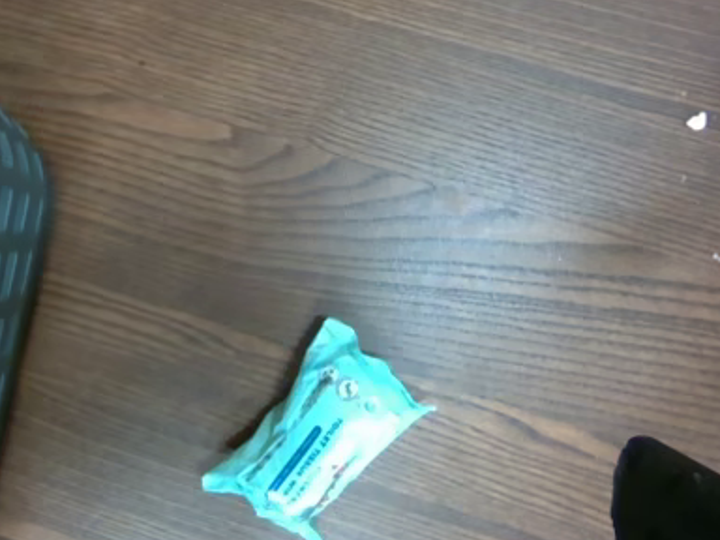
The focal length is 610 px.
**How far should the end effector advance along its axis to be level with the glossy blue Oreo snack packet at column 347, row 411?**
~20.7 cm.

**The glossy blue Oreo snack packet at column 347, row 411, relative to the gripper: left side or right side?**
Right.

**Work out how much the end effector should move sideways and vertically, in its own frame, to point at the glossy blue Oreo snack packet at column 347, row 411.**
Right 3.6 cm, down 16.4 cm.

